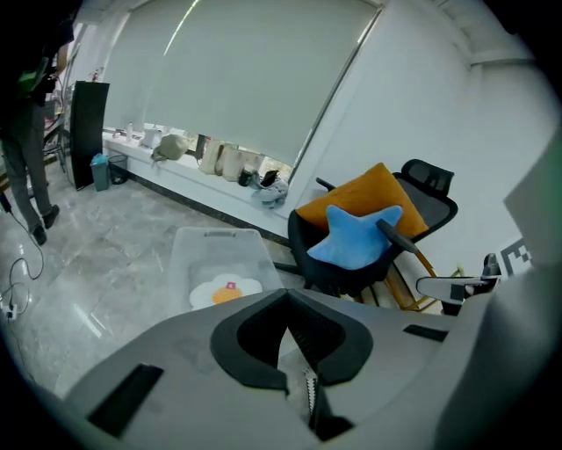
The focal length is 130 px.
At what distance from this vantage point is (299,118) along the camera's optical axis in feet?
2.79

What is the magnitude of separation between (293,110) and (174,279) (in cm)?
124.6

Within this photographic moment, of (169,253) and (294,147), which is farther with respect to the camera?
(294,147)

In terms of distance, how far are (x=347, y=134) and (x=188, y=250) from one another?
3.719ft

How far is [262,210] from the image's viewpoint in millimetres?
1023

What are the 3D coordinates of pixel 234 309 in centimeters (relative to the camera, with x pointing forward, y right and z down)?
(7.0, -3.0, 5.2)

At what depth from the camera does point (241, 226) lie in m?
1.12

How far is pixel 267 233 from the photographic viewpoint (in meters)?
1.14

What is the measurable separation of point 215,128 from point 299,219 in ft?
3.32

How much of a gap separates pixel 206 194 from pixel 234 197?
0.25 meters

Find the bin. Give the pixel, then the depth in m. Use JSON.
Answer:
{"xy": [219, 250], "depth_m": 0.704}

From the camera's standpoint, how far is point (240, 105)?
796 millimetres

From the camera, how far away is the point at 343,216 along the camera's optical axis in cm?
37.9

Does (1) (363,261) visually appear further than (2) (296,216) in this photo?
No

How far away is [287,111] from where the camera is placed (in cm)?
82.4

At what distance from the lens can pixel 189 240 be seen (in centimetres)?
57.0

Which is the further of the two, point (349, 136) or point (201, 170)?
point (201, 170)

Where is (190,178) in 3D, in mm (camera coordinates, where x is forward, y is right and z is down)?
(907, -750, -364)
